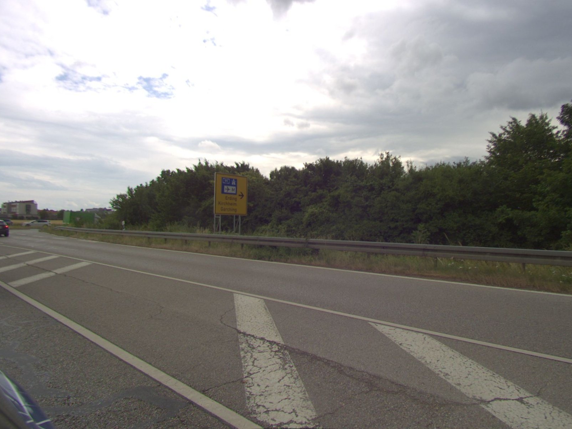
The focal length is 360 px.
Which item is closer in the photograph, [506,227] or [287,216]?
[506,227]

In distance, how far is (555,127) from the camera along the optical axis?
63.5 feet

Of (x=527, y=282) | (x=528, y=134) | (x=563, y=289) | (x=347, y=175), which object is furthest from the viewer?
(x=347, y=175)

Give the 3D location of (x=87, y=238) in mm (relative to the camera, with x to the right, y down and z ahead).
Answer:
(-14275, 1680, 26222)

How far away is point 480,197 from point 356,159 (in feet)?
35.0

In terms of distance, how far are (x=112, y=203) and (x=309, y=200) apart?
25054 millimetres

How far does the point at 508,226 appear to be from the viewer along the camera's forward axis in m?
18.0

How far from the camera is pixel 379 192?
2284cm

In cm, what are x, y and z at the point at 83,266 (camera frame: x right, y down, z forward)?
(-643, 160, 1155)

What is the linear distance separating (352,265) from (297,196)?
52.1ft

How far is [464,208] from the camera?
19304mm

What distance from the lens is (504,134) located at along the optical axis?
2065cm

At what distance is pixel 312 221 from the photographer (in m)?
23.0

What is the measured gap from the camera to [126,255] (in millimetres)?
14926

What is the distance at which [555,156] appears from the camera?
19291 mm

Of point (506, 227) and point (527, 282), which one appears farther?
point (506, 227)

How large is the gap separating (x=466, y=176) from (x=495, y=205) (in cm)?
254

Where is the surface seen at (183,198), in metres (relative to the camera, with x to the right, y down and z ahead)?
(-8.75, -1.33, 30.84)

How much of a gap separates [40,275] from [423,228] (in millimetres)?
16153

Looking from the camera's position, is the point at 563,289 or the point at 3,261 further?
the point at 3,261

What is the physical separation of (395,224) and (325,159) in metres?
10.7

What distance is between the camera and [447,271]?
8484 mm

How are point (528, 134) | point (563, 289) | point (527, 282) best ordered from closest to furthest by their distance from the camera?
1. point (563, 289)
2. point (527, 282)
3. point (528, 134)
